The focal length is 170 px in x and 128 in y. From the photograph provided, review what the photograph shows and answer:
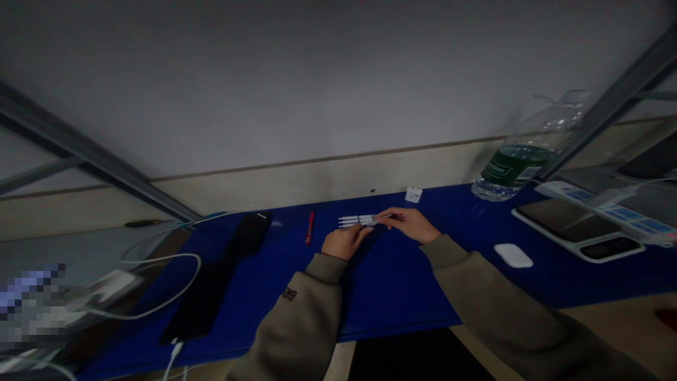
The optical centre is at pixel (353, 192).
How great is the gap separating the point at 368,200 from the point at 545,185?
0.507 m

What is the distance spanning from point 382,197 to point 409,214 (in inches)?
8.27

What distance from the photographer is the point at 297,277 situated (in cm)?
30.4

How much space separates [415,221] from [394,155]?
251 mm

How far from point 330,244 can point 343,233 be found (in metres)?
0.041

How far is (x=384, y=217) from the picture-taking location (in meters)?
0.368

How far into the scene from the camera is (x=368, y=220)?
0.462 meters

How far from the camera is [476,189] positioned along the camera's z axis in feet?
1.655

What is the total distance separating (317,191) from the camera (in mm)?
546

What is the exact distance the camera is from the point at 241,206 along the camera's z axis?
0.555m

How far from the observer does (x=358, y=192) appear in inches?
21.93

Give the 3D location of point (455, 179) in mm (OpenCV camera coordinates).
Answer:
(332, -58, 559)

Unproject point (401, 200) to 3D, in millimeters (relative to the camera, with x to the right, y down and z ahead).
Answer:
(153, 31, 546)

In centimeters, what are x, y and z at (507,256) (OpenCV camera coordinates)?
(30.8, 16.8, 34.2)

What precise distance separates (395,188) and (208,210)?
1.991 feet

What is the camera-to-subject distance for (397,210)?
0.374 meters

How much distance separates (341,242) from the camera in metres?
0.336
